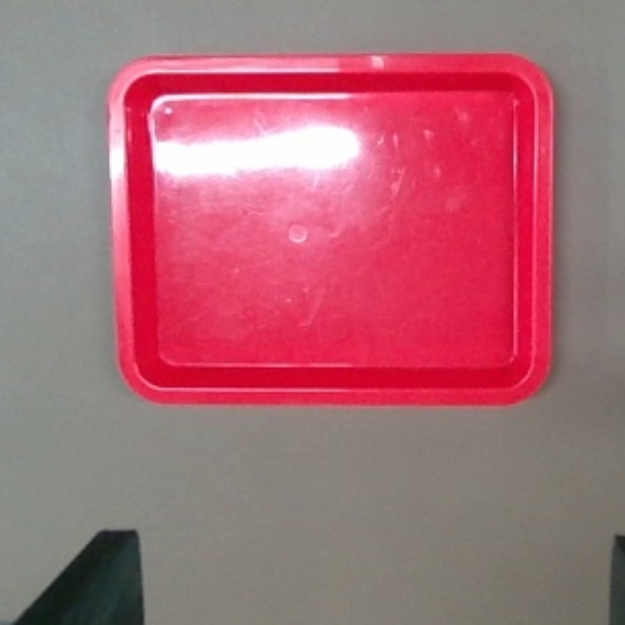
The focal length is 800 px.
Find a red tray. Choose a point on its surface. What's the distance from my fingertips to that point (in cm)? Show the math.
Where the fingertips would meet: pixel (377, 583), depth ≈ 16.4 cm
Red tray: pixel (333, 378), depth ≈ 63.3 cm
Forward = object depth − fingertip depth = 63.3 − 16.4 = 46.9 cm
Right of the fingertips ≈ -6.4 cm
Down from the fingertips ≈ 1.5 cm
Distance = √(forward² + right² + down²) = √(46.9² + (-6.4)² + 1.5²) = 47.4 cm
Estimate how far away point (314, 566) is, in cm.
66.3
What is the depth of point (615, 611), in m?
0.149
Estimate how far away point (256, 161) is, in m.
0.627
